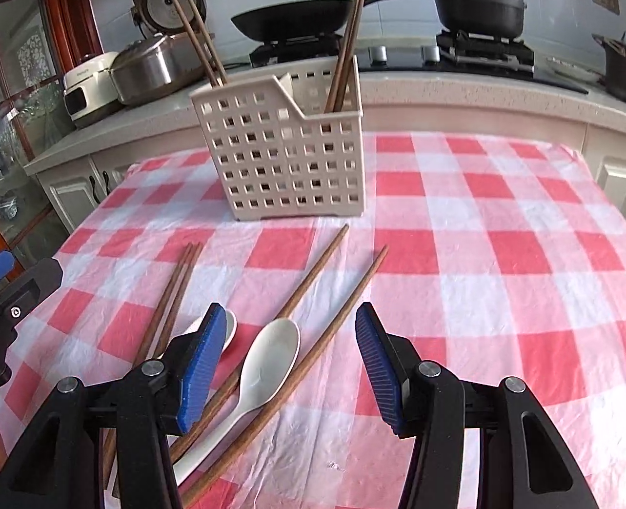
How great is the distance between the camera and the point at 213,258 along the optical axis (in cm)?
28.7

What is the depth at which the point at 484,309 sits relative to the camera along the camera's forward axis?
0.199 metres

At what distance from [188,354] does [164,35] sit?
2.866 feet

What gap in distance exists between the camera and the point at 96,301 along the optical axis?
261mm

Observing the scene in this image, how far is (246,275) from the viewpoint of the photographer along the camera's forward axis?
26.3cm

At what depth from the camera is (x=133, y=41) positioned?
0.859 meters

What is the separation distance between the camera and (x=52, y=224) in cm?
92.2

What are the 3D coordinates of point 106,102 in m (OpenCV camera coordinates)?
(-0.682, -0.502, 0.735)

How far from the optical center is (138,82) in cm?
62.8

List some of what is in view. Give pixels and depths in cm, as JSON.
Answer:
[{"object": "cream perforated utensil holder", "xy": [288, 149], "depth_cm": 26.0}, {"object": "white spoon", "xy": [261, 374], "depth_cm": 18.0}]

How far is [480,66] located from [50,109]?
172.4 centimetres

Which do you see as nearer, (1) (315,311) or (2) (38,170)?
(1) (315,311)

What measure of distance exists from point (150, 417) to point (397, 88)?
1.541 ft

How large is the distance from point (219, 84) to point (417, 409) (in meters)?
0.316

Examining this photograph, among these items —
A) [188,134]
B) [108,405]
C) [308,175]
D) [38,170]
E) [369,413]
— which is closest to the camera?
[108,405]

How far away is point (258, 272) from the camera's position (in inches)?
10.37

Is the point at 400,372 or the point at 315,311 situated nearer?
the point at 400,372

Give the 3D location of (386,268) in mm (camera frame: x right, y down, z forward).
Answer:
(62, 12, 247)
